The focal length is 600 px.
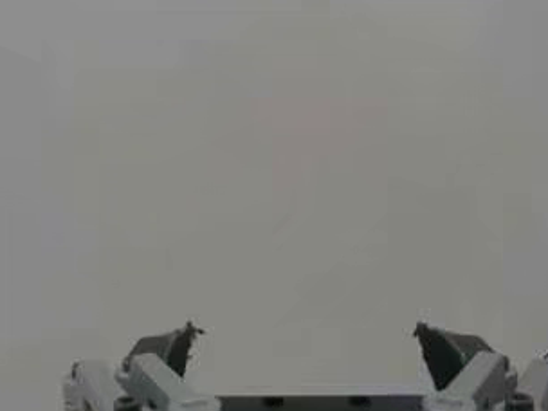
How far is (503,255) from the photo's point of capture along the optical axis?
614 millimetres

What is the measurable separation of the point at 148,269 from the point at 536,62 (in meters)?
0.464

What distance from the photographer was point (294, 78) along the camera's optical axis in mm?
611

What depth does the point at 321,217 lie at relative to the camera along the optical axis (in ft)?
1.980

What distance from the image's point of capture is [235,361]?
591 mm

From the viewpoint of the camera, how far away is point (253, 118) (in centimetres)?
60.4

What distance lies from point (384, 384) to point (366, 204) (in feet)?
0.600

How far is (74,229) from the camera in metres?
0.580

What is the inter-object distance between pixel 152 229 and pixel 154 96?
0.133 m

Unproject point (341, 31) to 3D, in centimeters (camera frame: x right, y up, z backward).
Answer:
(7.1, 18.2, -61.9)

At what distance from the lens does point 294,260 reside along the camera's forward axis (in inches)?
23.55

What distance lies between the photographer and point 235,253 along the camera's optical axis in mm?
594

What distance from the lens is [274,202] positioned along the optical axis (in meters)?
0.600

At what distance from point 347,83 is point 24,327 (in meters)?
0.402

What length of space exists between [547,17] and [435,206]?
9.68 inches

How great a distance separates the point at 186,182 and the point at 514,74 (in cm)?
36.7

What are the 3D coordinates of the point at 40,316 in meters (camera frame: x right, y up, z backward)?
(-0.226, -0.107, -0.573)

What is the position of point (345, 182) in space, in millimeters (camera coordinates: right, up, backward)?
(73, 23, -608)
